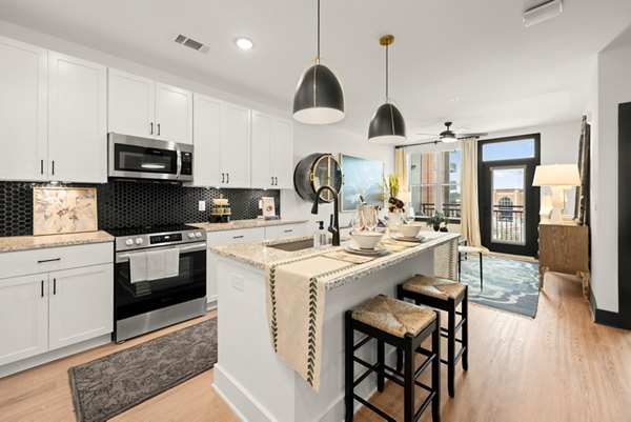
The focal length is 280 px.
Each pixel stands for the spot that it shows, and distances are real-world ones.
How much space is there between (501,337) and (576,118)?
4.80 meters

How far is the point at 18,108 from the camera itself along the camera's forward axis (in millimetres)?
2201

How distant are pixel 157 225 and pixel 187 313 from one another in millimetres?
1050

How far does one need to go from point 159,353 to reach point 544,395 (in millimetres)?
2812

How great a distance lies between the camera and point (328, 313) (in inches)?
57.8

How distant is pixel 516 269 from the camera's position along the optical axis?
15.9 feet

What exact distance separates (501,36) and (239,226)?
3196 mm

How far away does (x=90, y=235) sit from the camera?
8.30ft

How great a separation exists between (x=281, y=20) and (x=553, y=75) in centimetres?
325

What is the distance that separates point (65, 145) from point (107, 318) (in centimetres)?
153

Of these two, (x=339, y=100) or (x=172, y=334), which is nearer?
(x=339, y=100)

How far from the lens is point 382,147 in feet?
23.3

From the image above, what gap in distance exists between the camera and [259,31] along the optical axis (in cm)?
241

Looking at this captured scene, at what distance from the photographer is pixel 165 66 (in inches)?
122

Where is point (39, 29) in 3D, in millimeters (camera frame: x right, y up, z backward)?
(-2414, 1582, -2443)

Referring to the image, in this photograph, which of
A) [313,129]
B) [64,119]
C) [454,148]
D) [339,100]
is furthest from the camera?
[454,148]

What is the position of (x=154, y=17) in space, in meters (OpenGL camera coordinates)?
(-1.29, 1.55, -2.24)

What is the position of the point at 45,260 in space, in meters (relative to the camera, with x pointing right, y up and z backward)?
(-2.03, -0.37, -2.11)

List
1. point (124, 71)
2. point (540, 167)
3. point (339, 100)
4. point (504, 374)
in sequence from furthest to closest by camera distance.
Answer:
1. point (540, 167)
2. point (124, 71)
3. point (504, 374)
4. point (339, 100)

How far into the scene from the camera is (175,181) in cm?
311

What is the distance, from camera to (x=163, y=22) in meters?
2.30

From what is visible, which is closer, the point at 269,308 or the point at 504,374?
the point at 269,308

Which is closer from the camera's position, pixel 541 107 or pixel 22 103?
pixel 22 103
